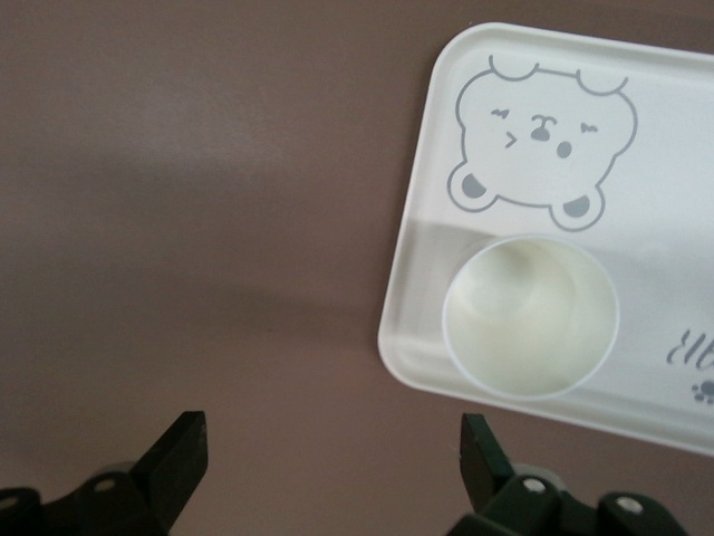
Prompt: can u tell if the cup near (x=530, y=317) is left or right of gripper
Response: right

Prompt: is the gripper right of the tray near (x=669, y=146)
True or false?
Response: false

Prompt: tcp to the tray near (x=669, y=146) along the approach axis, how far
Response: 9.4 cm

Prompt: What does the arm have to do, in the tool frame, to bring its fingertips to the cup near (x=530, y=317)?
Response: 11.8 cm right, 2.4 cm up, 11.1 cm forward

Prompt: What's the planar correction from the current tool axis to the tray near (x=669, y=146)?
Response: 18.8 cm right, 12.7 cm up

